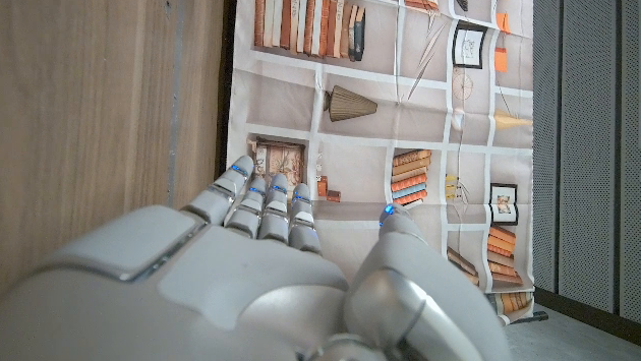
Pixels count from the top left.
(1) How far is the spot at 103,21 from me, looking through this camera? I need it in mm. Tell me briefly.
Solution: 157 mm from the camera.
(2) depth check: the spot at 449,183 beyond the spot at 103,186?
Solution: Yes.
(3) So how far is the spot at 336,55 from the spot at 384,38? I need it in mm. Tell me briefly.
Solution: About 134 mm.
